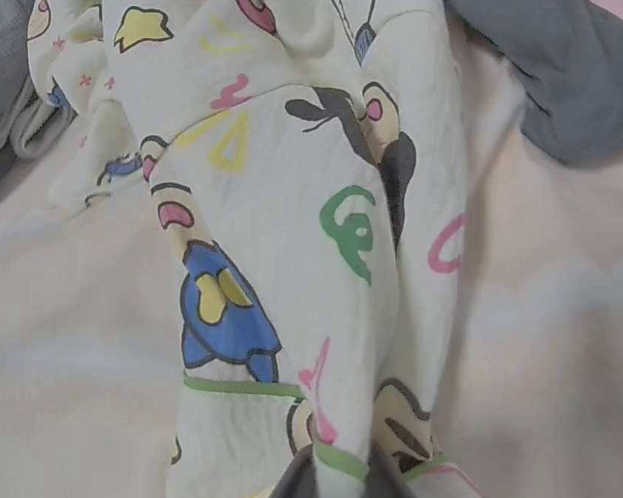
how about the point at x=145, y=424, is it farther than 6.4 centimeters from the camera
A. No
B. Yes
B
